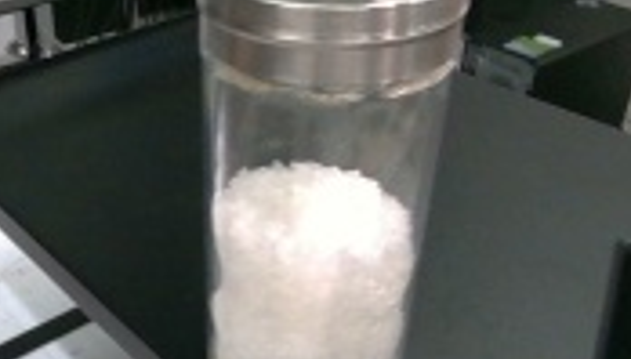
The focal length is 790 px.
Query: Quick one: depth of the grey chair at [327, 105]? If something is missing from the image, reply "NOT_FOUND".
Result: NOT_FOUND
